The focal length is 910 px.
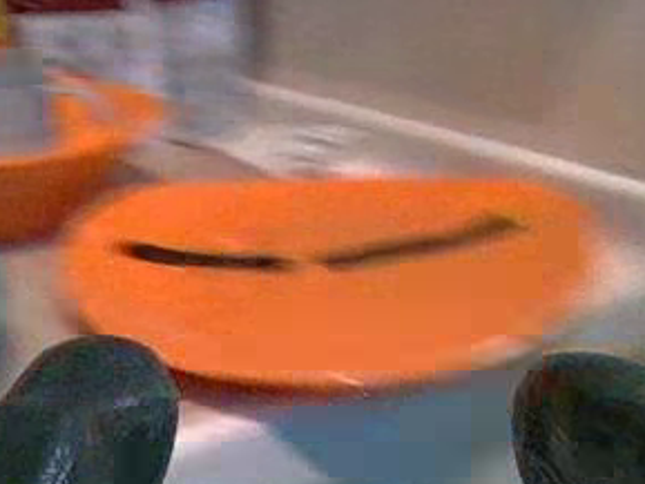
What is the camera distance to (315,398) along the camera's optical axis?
11.72 inches

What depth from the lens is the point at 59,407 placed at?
79mm

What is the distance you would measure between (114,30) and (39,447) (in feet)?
1.842

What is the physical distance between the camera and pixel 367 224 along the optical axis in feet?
1.440

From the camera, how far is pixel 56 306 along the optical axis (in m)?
0.368

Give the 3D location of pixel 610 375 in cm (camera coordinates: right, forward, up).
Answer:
(2.9, 9.3, -1.4)

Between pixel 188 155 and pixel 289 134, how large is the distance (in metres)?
0.067

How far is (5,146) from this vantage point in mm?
453

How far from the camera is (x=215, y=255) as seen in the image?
1.340 ft

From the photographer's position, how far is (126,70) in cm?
60.7

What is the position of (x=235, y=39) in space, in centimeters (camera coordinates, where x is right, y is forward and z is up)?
(-6.2, 64.9, 14.2)

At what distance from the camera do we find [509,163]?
1.505ft

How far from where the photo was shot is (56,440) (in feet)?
0.239

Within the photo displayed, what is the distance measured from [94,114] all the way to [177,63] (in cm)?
15.0

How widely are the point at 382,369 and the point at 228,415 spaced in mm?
52

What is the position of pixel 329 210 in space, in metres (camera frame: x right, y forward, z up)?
(0.003, 0.456, 0.015)

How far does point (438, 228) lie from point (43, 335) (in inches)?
7.33
